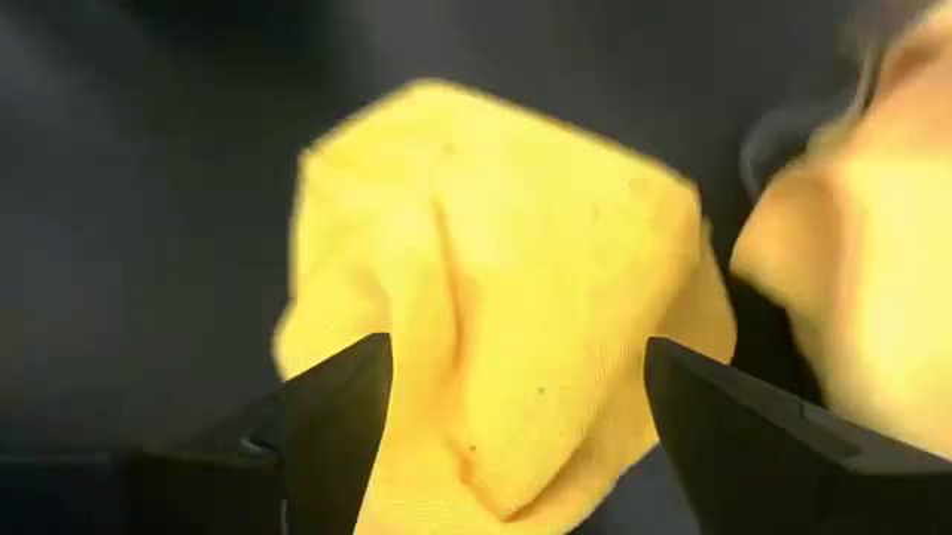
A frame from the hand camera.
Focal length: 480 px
Seen from the camera, does the yellow towel seen at (500, 240) appear farther or closer than the cloth seen at (841, 250)?
Answer:
Farther
In the camera image, which side of the gripper is the cloth seen at (841, 250) on: left or right?
Answer:
Right
In the picture, would the cloth seen at (841, 250) be moved right or left to get to the yellow towel seen at (500, 240)?
Answer:
Left
